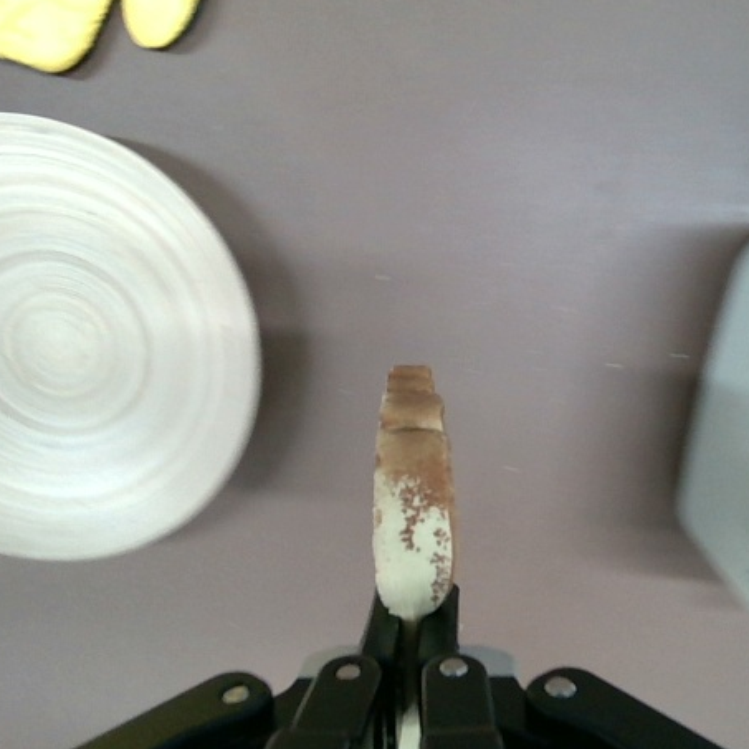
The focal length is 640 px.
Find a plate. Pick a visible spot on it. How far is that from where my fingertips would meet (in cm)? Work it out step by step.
Where the fingertips would meet: pixel (416, 617), depth ≈ 16.4 cm
Plate: pixel (93, 339), depth ≈ 44.8 cm
Forward = object depth - fingertip depth = 44.8 - 16.4 = 28.4 cm
Right of the fingertips ≈ -24.7 cm
Down from the fingertips ≈ -9.1 cm
Distance = √(forward² + right² + down²) = √(28.4² + (-24.7)² + (-9.1)²) = 38.7 cm
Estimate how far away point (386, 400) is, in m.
0.19
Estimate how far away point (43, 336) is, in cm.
44.6
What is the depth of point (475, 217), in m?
0.44
